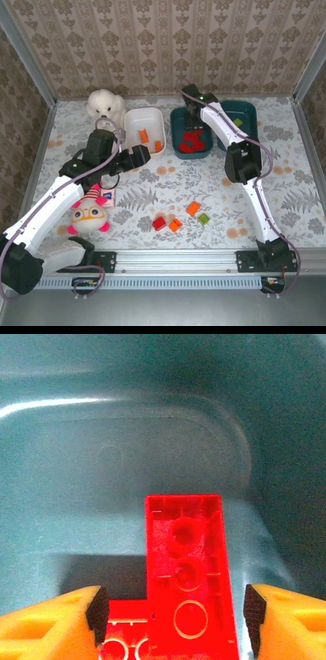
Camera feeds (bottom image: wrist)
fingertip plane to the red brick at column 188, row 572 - 0.9 centimeters
